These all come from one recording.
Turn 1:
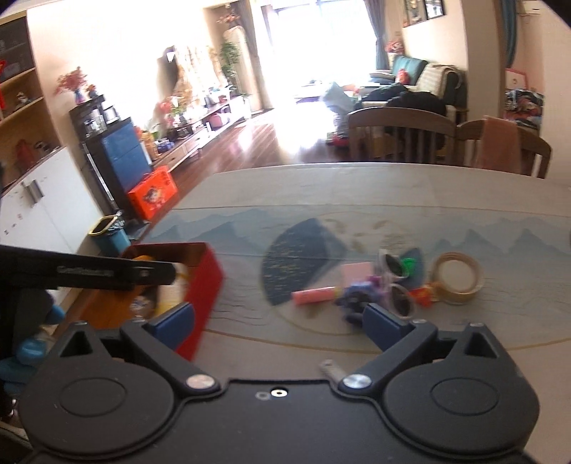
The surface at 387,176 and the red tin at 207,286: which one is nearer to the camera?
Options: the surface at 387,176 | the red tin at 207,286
the red tin at 207,286

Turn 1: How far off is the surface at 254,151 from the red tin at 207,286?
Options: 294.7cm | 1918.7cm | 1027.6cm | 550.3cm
294.7cm

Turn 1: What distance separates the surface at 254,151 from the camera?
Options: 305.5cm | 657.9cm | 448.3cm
305.5cm

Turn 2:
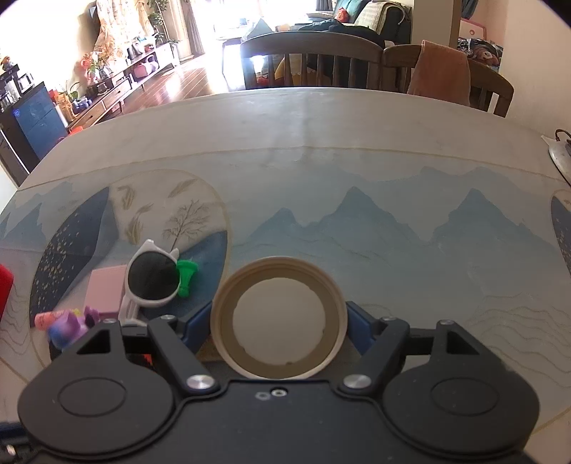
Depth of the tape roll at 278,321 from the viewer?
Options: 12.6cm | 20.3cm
12.6cm

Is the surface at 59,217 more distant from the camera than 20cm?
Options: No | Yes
Yes

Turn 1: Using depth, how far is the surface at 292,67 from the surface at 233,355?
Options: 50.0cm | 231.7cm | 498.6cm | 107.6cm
498.6cm

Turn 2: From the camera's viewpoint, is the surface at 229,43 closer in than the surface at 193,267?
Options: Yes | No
No

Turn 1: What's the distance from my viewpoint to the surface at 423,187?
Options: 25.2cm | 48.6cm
48.6cm

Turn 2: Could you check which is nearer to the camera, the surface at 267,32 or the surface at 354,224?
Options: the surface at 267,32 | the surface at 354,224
the surface at 354,224

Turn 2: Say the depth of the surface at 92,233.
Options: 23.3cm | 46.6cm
23.3cm

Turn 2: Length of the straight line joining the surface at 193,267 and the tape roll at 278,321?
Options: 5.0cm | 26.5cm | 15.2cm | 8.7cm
8.7cm

